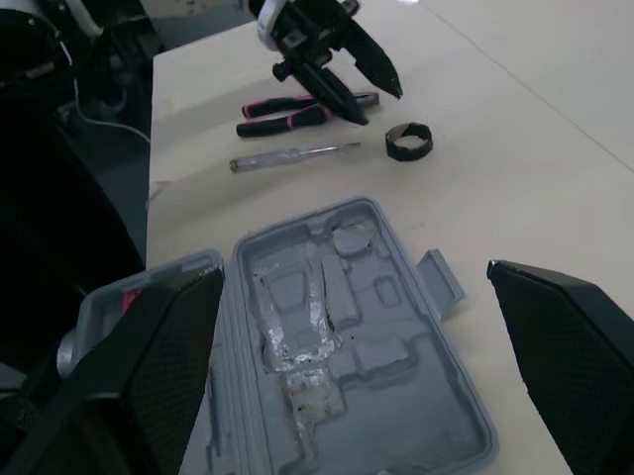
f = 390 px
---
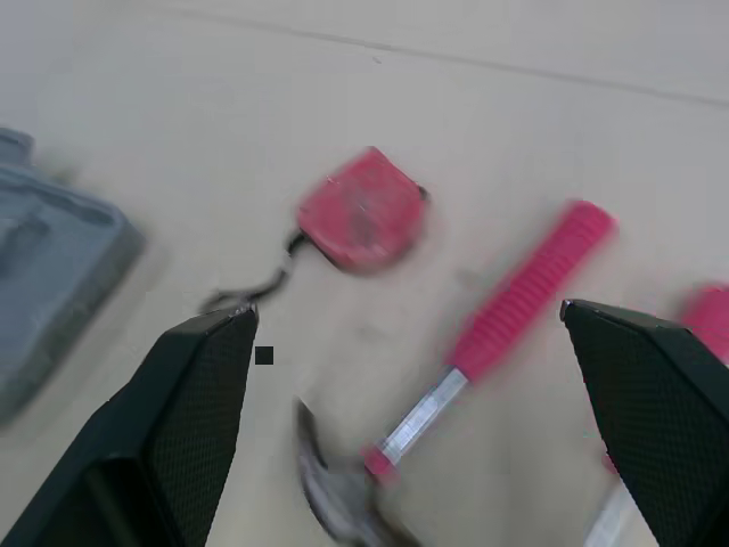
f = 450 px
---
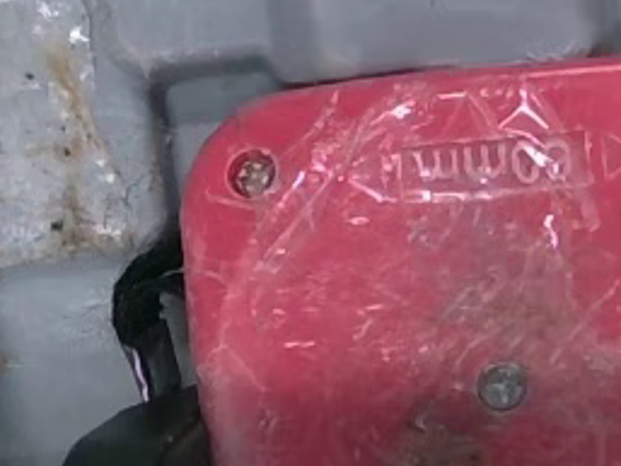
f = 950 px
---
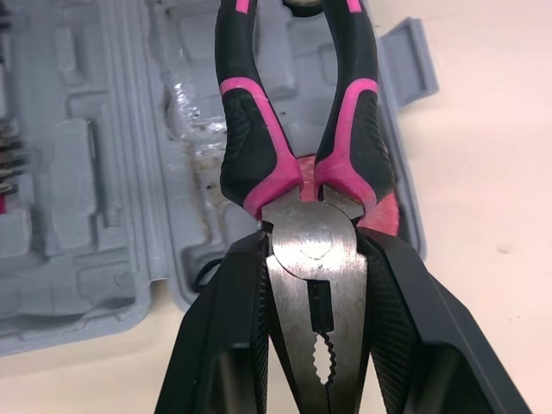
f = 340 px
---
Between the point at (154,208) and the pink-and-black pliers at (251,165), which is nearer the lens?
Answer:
the pink-and-black pliers at (251,165)
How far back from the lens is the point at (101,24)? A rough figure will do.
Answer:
about 7 in
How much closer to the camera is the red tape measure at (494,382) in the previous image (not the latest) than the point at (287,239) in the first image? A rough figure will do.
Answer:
10 in
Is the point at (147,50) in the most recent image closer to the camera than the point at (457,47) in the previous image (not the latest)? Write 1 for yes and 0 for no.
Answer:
0
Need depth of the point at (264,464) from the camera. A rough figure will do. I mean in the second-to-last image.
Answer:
about 3 in
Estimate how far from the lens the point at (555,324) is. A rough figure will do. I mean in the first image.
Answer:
about 3 in
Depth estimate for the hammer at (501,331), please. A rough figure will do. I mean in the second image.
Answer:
about 7 in
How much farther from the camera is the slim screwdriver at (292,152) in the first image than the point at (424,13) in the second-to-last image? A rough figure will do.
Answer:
13 in
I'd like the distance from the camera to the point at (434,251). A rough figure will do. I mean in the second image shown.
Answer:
about 9 in
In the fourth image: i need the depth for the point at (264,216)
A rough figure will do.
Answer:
about 3 in
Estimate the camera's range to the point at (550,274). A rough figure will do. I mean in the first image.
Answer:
about 3 in
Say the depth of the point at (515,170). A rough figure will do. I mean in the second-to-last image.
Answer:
about 3 in
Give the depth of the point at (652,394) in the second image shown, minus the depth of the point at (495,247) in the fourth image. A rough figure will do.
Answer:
-5 in
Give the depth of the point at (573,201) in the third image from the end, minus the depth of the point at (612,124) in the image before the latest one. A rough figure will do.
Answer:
5 in
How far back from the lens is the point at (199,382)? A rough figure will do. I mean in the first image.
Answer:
about 3 in
